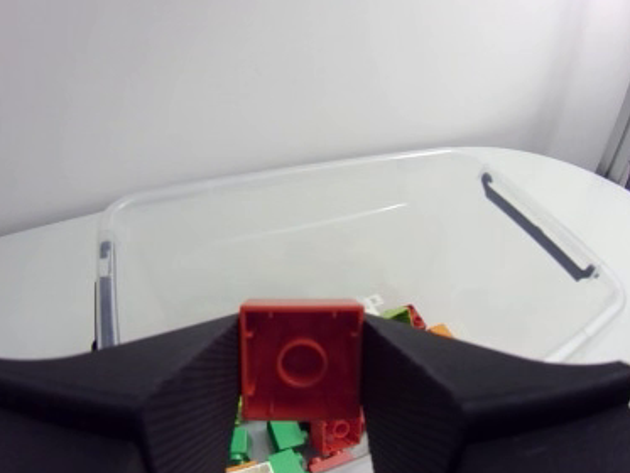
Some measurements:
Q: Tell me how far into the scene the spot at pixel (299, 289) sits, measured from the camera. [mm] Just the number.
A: 295
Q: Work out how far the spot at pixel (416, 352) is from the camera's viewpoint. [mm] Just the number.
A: 66
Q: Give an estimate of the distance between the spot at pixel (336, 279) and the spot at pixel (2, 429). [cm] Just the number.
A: 27.9
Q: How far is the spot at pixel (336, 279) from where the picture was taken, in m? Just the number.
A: 0.306
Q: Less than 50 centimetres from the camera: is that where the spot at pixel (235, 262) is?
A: yes
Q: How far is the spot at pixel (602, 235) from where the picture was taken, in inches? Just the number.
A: 21.1
